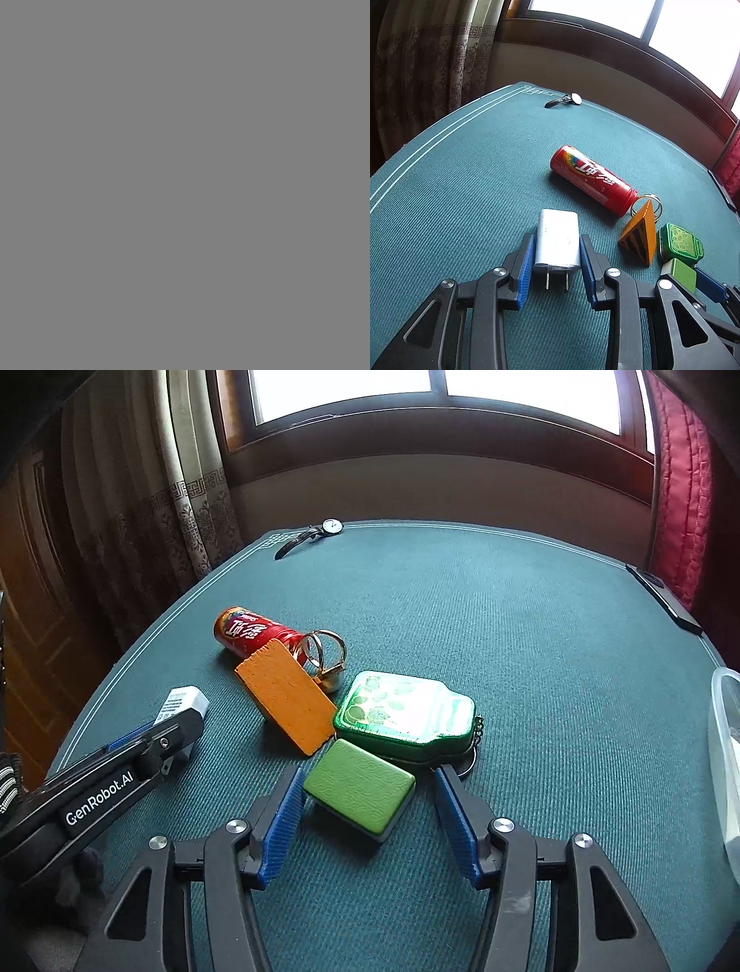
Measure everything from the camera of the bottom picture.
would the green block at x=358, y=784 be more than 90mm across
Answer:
no
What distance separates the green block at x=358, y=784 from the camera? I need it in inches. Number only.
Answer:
4.3
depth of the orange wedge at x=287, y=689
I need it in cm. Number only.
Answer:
14.1
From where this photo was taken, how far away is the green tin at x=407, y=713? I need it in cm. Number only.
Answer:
12.7
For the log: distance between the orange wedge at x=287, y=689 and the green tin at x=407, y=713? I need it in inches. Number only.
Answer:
2.4
